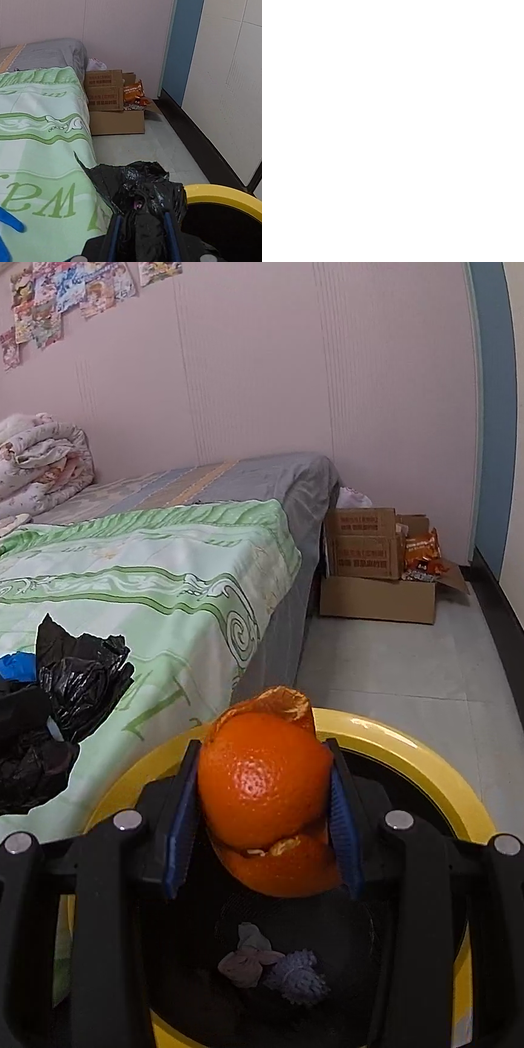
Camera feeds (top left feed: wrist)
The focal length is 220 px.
**Question:** Work out which of the crumpled black plastic bag @ (147, 243) and the spot at pixel (128, 178) is closer to the camera.
**Answer:** The crumpled black plastic bag @ (147, 243).

**Question:** Work out which of the spot at pixel (89, 4) and the spot at pixel (101, 241) is closer to the camera.
**Answer:** The spot at pixel (101, 241).

**Question:** Work out which of the spot at pixel (64, 61) and the spot at pixel (216, 88) is closer to the camera.
**Answer:** The spot at pixel (64, 61).

**Question:** Work out which of the spot at pixel (141, 115) and the spot at pixel (251, 62) is closer to the camera.
**Answer:** The spot at pixel (251, 62).

**Question:** Quick check: how far is the spot at pixel (89, 4) from the crumpled black plastic bag @ (147, 243)?
**Answer:** 154.9cm.

**Question:** Length of the straight line joining the spot at pixel (128, 178) and the spot at pixel (141, 115)?
**Answer:** 128.6cm.

